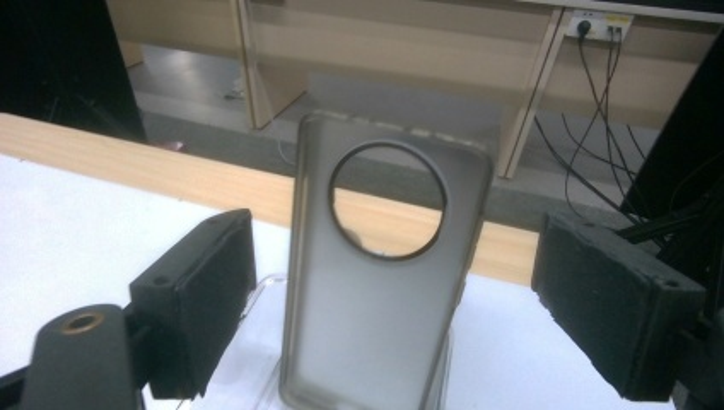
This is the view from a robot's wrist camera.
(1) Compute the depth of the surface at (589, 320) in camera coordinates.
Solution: The estimated depth of the surface at (589, 320) from the camera is 3.1 in.
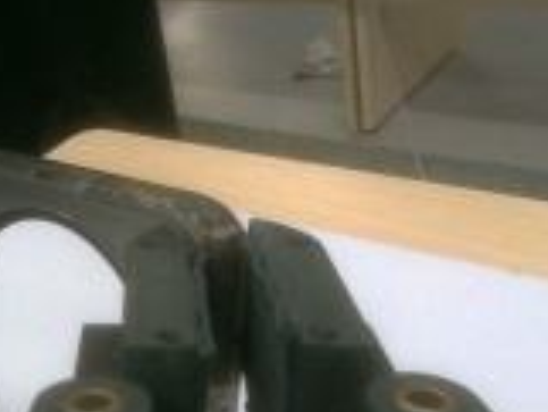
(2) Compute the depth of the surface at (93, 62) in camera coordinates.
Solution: The estimated depth of the surface at (93, 62) from the camera is 60.6 in.
